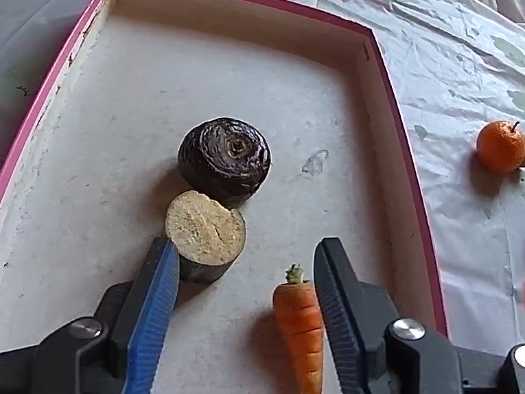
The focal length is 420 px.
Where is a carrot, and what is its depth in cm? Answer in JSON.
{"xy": [298, 318], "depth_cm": 14.9}
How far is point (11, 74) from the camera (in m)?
0.217
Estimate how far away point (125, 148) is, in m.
0.202
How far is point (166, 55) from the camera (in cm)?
25.2
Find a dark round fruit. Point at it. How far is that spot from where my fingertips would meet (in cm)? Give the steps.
Where the fingertips would meet: pixel (244, 246), depth ≈ 13.1 cm
Dark round fruit: pixel (226, 154), depth ≈ 18.7 cm
Ahead = object depth − fingertip depth = 18.7 − 13.1 = 5.6 cm
Right of the fingertips ≈ -0.8 cm
Down from the fingertips ≈ -2.7 cm
Distance = √(ahead² + right² + down²) = √(5.6² + (-0.8)² + (-2.7)²) = 6.3 cm
